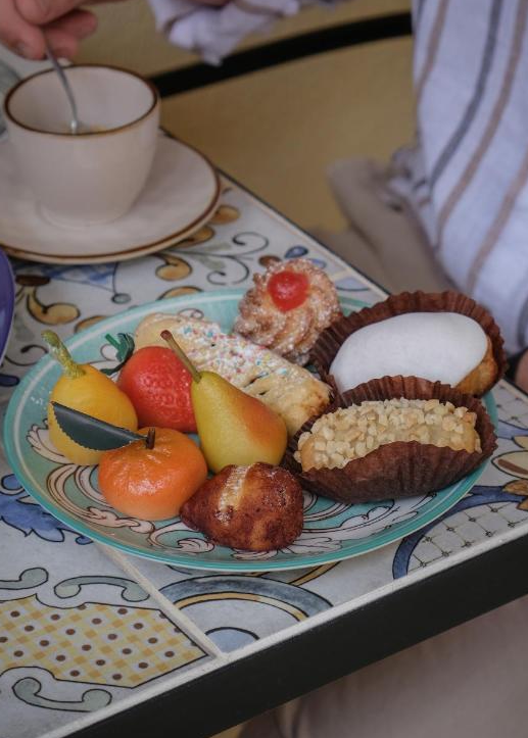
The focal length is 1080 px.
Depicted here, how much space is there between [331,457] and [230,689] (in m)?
0.13

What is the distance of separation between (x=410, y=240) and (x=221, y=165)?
0.68 metres

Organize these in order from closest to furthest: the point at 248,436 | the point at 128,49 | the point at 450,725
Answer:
the point at 248,436
the point at 450,725
the point at 128,49

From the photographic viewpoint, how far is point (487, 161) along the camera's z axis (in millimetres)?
1062

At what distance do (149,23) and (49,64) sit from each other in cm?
45

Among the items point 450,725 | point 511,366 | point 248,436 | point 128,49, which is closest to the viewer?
point 248,436

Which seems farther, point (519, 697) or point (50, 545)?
point (519, 697)

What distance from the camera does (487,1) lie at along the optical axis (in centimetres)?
105

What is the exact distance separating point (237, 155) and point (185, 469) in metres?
1.30

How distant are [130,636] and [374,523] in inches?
5.3

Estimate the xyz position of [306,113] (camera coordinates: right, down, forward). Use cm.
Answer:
(7, -44, 185)

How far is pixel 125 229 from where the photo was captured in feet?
2.86

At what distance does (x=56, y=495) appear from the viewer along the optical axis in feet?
1.85

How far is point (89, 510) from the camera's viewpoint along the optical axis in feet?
1.84

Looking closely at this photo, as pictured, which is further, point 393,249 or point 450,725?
point 393,249

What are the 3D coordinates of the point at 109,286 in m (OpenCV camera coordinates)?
(-0.12, -0.06, 0.82)

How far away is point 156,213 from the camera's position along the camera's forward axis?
2.92 ft

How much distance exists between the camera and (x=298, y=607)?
1.73ft

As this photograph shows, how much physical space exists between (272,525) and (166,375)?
0.13 meters

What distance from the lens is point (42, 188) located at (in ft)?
2.77

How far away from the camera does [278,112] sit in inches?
71.2

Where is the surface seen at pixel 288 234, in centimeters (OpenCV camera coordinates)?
(2, -11, 88)

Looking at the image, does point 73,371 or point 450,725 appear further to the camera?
point 450,725
